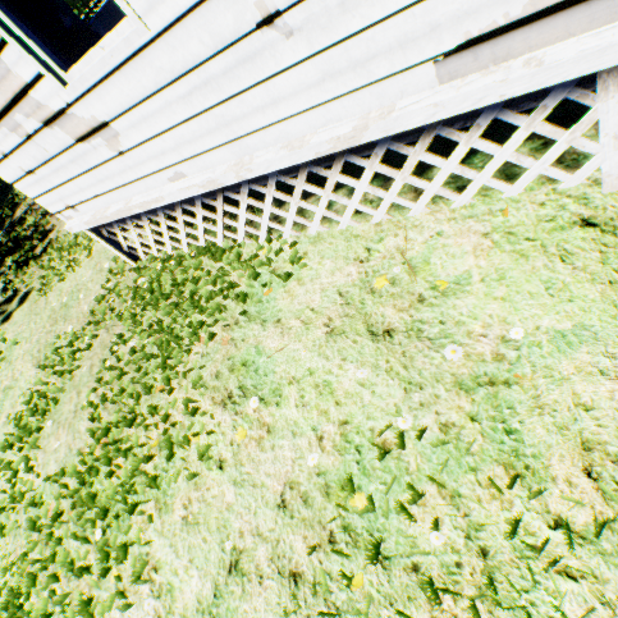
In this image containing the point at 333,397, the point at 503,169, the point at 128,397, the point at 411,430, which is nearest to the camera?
the point at 411,430

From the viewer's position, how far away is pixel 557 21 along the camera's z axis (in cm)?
177

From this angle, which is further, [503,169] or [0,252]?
[0,252]

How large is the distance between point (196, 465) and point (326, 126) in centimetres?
242

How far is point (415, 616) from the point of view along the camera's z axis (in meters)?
1.80

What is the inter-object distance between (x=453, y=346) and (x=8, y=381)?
6.24 metres

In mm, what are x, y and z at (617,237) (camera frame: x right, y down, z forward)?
(1553, -353, 2220)

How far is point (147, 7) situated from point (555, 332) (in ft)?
8.73

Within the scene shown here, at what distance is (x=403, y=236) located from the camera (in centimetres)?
305

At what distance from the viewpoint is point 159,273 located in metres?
4.65

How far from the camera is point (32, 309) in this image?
6763 mm

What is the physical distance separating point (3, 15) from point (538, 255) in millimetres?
3486

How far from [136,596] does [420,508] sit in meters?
1.92

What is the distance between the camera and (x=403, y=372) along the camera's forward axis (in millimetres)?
2453

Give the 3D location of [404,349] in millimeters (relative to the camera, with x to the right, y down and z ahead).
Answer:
(577, 259, 2540)

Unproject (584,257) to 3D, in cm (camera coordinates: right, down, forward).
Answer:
(141, -26, 225)

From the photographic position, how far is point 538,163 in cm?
244

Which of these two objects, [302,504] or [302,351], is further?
[302,351]

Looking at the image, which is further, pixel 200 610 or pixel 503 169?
pixel 503 169

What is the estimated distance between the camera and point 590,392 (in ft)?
6.30

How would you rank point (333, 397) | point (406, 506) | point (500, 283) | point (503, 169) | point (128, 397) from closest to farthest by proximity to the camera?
point (406, 506), point (500, 283), point (333, 397), point (503, 169), point (128, 397)

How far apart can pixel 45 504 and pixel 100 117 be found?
339 centimetres

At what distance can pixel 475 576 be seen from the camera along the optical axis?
1746 millimetres
